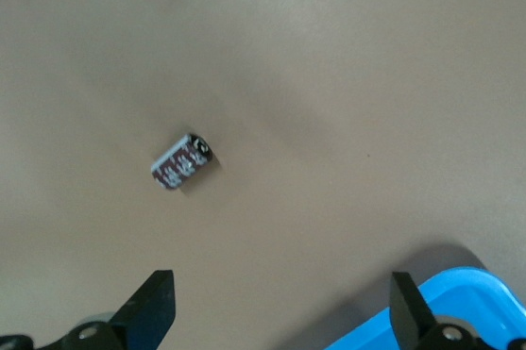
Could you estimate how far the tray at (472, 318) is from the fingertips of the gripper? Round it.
9 in.
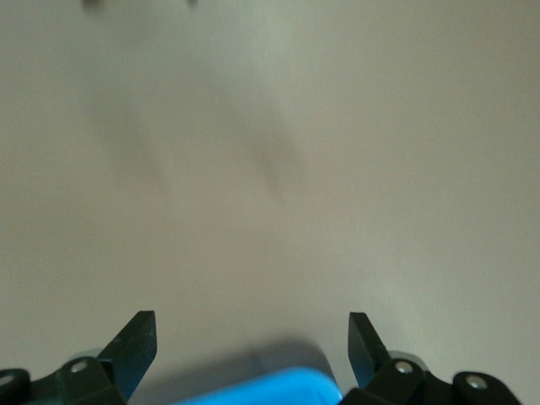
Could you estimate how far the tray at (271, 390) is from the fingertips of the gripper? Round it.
6 in.
